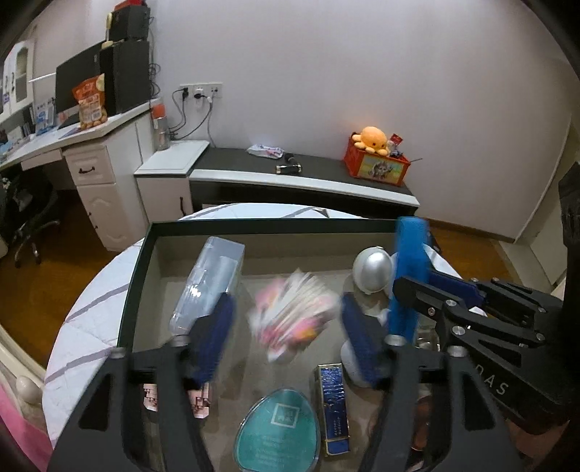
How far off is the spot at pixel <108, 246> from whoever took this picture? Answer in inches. 39.4
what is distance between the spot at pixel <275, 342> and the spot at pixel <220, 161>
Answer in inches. 42.5
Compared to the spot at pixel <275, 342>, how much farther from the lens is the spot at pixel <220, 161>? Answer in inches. 36.7
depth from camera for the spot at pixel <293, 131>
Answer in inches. 45.2
